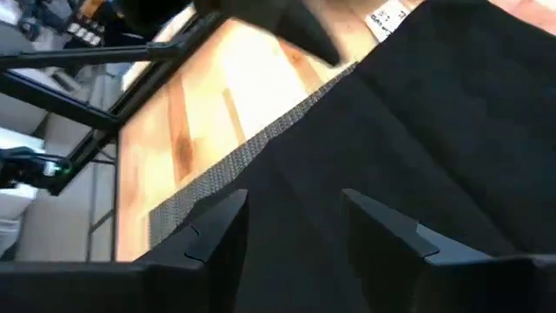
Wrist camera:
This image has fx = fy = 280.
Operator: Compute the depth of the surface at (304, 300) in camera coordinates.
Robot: I'd estimate 238 millimeters.
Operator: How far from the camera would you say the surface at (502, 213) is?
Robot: That's 181 millimeters.
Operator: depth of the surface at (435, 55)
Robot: The surface at (435, 55) sits about 244 millimeters away.
